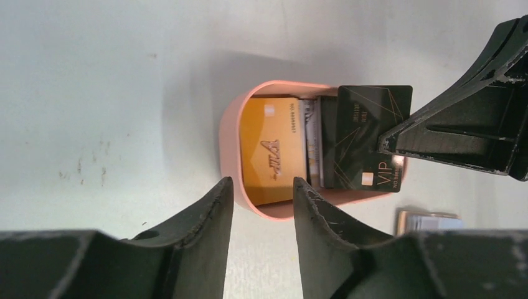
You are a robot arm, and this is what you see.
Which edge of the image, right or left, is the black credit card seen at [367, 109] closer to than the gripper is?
right
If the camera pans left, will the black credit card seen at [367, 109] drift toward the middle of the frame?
no
